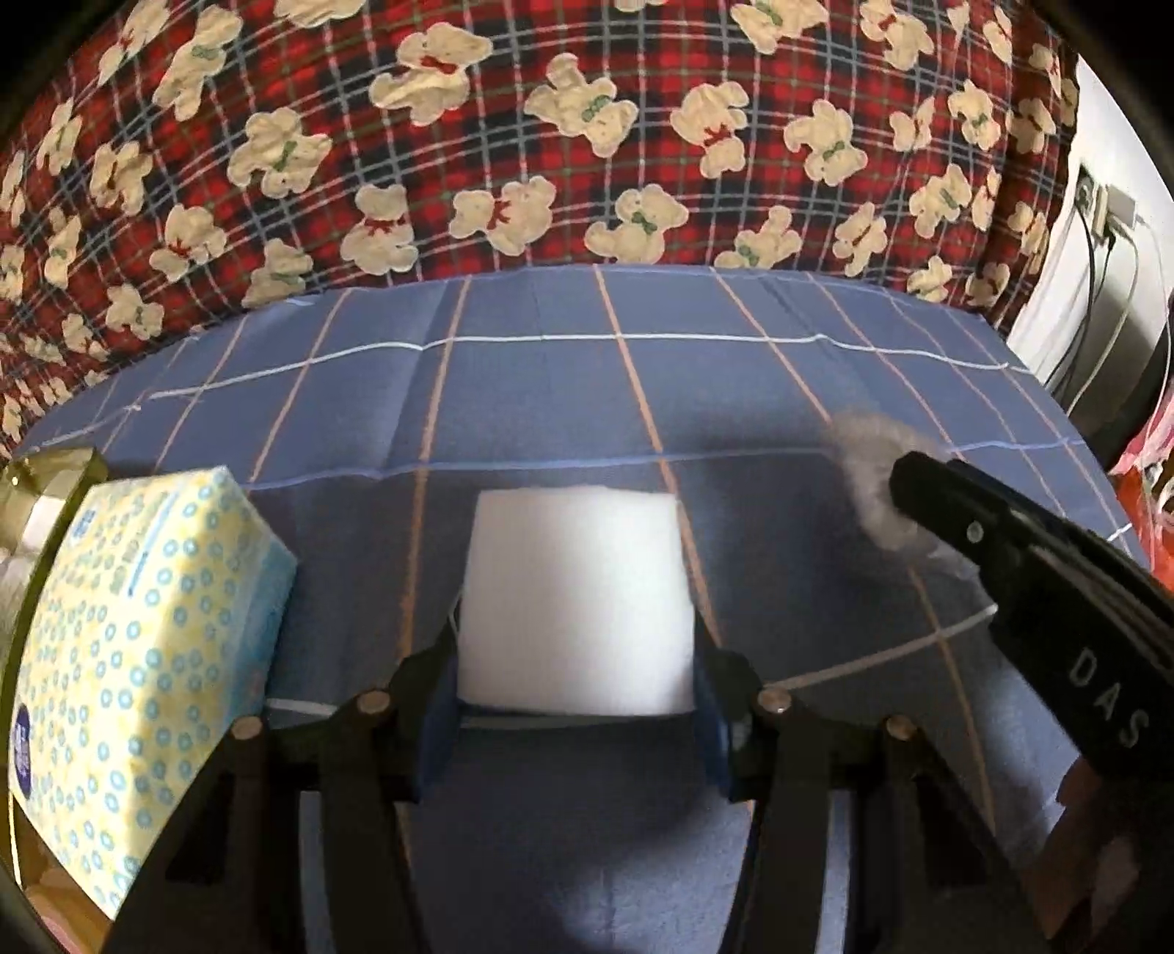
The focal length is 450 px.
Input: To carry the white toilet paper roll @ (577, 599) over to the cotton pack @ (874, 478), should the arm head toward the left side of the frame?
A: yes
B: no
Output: B
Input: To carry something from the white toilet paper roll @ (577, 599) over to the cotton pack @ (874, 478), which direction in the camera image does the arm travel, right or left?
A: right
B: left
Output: A
